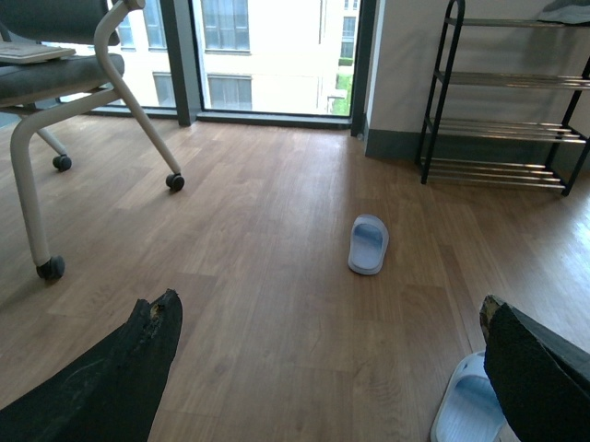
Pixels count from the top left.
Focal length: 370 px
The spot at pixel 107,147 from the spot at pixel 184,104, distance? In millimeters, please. Straight line: 400 mm.
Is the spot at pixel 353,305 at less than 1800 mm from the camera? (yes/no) Yes
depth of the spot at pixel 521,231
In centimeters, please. The camera is 99.6 cm from the spot at pixel 521,231.
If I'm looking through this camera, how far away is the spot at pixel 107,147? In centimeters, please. 152.2 cm or so.
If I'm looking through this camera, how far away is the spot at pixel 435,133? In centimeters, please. Somewhere near 125.1 cm.
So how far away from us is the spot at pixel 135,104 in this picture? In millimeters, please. Approximately 888 mm.
